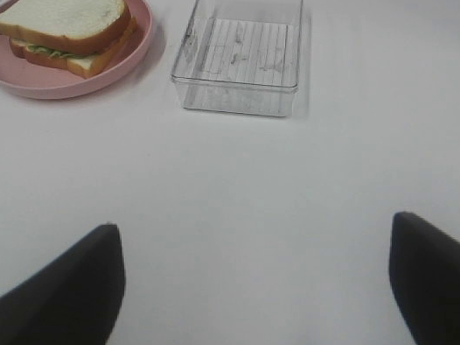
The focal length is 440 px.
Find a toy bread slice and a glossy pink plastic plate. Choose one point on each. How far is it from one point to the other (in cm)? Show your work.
Toy bread slice: pixel (66, 15), depth: about 49.5 cm
Glossy pink plastic plate: pixel (21, 78), depth: about 50.0 cm
Difference in the image plane: about 8.8 cm
Depth difference = 50.0 - 49.5 = 0.5 cm
Total distance = sqrt(difference in the image plane^2 + depth difference^2) = sqrt(8.8^2 + 0.5^2) = 8.8 cm
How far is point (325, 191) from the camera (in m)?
0.410
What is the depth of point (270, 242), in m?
0.376
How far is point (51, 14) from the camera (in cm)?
49.6
